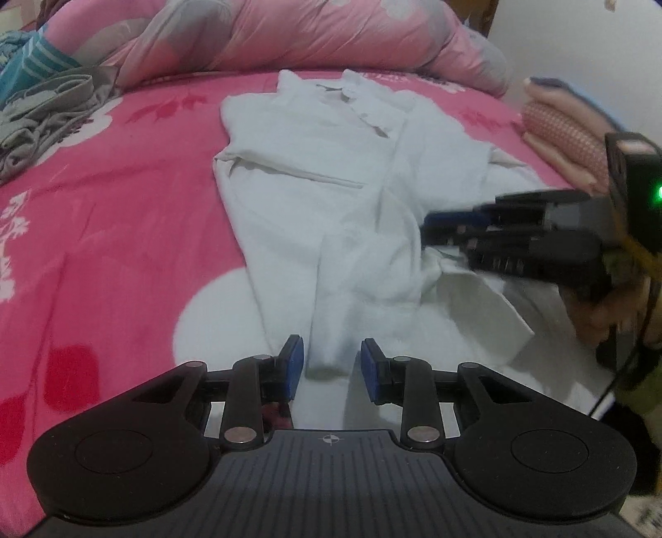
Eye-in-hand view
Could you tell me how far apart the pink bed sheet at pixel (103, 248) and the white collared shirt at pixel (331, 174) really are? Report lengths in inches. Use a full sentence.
Measured point to point, the pink bed sheet at pixel (103, 248) and the white collared shirt at pixel (331, 174) are 8.1 inches apart.
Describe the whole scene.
A white garment lies partly folded on a bed with a pink patterned sheet, with bunched pink bedding behind it and a stack of folded cloth to the right. A black gripper with two jaws fills the bottom of the view, and a second, hand-held gripper reaches in from the right.
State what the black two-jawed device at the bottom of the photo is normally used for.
Gripping and picking up objects
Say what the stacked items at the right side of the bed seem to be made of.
They seem to be made of soft fabric.
